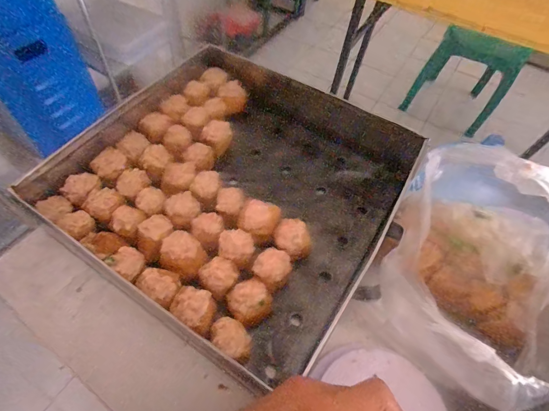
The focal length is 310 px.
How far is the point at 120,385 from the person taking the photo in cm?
34.3

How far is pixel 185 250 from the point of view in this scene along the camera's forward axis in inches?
14.20

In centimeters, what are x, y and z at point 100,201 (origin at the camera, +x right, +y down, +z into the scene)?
(-23.1, -0.5, 38.4)

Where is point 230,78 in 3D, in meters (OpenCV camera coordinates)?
(-0.079, -0.221, 0.541)

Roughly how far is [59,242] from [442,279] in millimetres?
509

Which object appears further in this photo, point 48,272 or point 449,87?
point 449,87

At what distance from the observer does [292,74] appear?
7.757 ft

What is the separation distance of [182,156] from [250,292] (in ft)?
0.79

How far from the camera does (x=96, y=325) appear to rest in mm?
351

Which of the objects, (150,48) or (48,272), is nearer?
(48,272)

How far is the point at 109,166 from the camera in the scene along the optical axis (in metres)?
0.42

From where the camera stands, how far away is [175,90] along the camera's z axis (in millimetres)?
504

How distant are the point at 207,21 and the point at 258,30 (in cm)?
38.9

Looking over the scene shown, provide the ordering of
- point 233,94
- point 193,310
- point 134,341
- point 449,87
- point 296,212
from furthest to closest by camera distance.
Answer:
point 449,87, point 233,94, point 296,212, point 134,341, point 193,310

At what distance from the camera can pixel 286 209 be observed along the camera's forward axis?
481 mm

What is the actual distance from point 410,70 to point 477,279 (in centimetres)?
211.8

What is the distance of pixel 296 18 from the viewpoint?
2521mm

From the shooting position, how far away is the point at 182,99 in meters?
0.52

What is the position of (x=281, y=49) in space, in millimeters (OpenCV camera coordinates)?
(42, -1192, 2409)

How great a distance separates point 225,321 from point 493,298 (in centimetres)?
32.5

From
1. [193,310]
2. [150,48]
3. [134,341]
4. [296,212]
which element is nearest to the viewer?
[193,310]

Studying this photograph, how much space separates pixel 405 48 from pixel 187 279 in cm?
247.8

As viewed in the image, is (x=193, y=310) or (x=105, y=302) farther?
(x=105, y=302)
